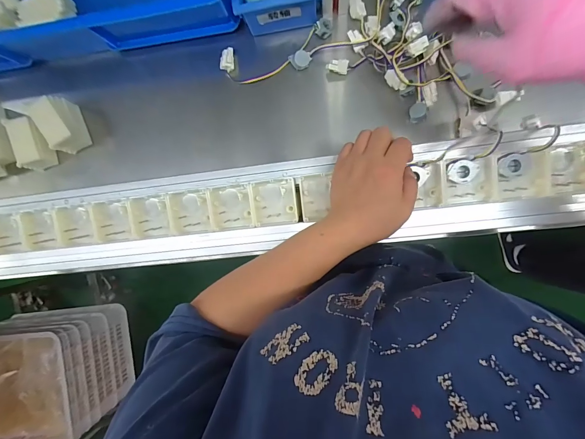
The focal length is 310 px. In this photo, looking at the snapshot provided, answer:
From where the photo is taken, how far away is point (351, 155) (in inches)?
12.62

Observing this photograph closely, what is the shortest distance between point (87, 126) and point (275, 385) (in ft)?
1.813

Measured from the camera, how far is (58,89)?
614mm

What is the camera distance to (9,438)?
3.437ft

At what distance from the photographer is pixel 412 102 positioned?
1.511ft

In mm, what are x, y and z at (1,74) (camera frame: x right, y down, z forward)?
(-531, -264, 567)

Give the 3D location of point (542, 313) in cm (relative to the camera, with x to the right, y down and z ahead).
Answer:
(17.2, 6.4, 21.4)

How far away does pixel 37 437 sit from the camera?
1.076 metres

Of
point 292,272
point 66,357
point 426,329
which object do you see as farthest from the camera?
point 66,357

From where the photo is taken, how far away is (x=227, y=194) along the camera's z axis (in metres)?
0.370

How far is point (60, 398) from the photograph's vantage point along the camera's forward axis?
1006 mm

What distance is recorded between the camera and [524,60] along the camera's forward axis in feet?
0.690

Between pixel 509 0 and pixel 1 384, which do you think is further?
pixel 1 384

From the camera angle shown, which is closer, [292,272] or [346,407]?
[346,407]

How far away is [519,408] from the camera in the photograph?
168mm

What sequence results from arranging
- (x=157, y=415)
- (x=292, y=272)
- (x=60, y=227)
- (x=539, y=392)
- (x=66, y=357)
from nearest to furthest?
(x=539, y=392) → (x=157, y=415) → (x=292, y=272) → (x=60, y=227) → (x=66, y=357)

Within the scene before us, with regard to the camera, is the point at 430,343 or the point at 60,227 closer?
the point at 430,343

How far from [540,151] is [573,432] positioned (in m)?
0.266

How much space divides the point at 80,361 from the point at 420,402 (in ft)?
3.971

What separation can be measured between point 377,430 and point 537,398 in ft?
0.289

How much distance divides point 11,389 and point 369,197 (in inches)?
55.88

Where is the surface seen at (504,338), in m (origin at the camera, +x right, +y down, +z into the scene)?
(0.135, 0.076, 0.198)
